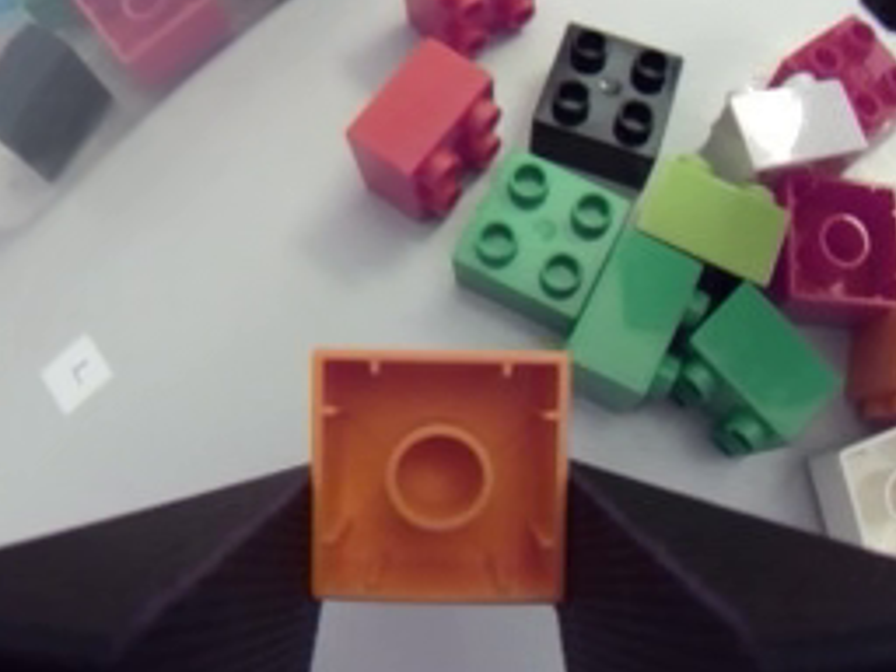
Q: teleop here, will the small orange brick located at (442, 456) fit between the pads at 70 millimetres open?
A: yes
